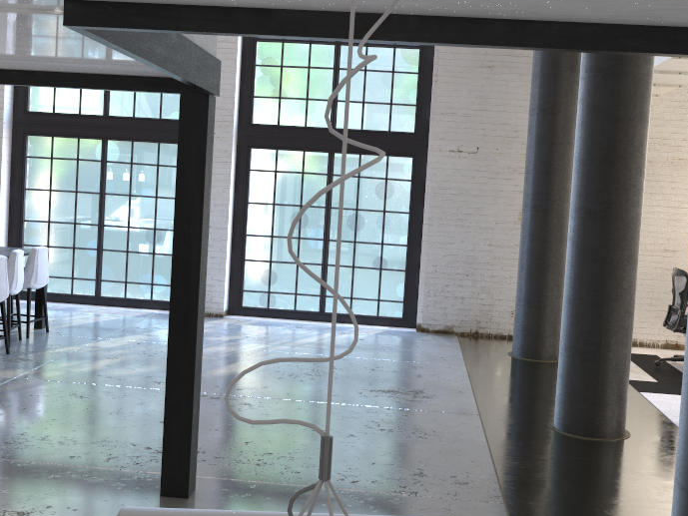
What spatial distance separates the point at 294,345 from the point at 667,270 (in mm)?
4744

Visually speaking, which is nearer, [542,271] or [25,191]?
[542,271]

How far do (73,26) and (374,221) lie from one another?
8.72 m

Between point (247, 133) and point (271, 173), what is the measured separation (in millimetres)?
600

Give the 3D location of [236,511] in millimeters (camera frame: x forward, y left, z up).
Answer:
(2584, 313, -735)

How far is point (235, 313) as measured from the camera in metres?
11.6

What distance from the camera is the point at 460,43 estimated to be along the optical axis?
8.93 ft

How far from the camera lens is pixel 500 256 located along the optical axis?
36.2 feet

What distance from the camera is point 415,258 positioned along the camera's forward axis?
11.4m

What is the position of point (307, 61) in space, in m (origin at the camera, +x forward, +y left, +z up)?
(11.37, 0.48, 2.54)

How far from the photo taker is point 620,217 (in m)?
6.47

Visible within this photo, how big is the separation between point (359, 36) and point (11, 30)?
159cm

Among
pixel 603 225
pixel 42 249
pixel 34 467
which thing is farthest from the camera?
pixel 42 249

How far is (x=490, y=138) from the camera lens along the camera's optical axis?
10.9 m

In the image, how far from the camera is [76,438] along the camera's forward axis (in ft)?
19.1

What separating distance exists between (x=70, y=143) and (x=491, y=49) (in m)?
5.61

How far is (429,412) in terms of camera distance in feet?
23.2

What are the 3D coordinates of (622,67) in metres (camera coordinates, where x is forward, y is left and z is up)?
(6.38, -2.02, 1.38)

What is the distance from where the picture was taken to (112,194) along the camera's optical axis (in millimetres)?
11700

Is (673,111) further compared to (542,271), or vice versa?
(673,111)

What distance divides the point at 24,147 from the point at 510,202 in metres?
6.39

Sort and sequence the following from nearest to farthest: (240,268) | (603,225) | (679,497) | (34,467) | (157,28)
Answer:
(157,28) → (679,497) → (34,467) → (603,225) → (240,268)
